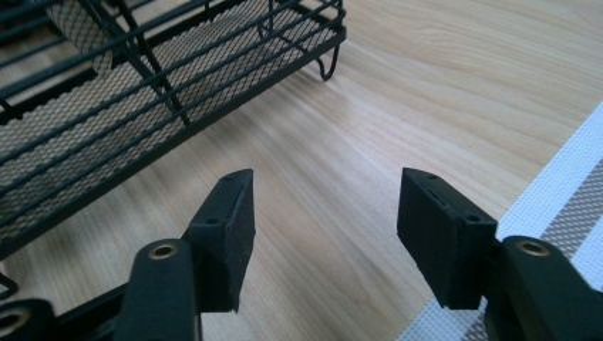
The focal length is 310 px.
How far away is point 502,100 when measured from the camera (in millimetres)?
165

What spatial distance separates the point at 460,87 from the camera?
0.174m

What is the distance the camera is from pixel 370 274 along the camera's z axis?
120mm

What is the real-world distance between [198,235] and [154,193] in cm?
9.8

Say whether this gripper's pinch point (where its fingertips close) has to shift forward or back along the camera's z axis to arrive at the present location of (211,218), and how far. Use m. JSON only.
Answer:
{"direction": "back", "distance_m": 0.042}

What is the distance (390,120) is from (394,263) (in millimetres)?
77

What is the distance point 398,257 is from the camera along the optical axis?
0.123m

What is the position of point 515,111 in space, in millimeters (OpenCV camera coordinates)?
(112, -31, 160)

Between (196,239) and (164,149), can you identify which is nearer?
(196,239)

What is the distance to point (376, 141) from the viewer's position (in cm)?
15.7

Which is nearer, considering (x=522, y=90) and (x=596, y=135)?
(x=596, y=135)

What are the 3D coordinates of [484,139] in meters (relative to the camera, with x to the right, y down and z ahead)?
(0.090, -0.015, 0.152)

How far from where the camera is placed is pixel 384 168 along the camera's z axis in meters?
0.148

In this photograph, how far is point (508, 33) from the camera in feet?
0.644

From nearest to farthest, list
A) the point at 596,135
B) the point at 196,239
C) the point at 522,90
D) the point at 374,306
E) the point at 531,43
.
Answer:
1. the point at 196,239
2. the point at 374,306
3. the point at 596,135
4. the point at 522,90
5. the point at 531,43

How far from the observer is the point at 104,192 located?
0.121m

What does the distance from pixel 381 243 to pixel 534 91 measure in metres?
0.125

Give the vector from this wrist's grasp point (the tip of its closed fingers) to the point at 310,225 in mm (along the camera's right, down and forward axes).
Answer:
(-5, 17, 23)

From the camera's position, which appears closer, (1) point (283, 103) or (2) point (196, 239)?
(2) point (196, 239)

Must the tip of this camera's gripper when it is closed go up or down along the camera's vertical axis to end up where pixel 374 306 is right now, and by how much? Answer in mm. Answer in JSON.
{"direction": "down", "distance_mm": 44}

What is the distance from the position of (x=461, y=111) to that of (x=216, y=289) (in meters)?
0.151

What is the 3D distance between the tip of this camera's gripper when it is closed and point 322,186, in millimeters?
33

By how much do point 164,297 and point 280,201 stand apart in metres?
0.093

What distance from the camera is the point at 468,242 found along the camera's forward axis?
0.067 m

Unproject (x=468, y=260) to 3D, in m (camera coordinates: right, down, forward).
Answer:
(0.037, 0.020, 0.069)

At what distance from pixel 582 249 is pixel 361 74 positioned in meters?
0.133

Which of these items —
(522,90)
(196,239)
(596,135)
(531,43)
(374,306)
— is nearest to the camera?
(196,239)
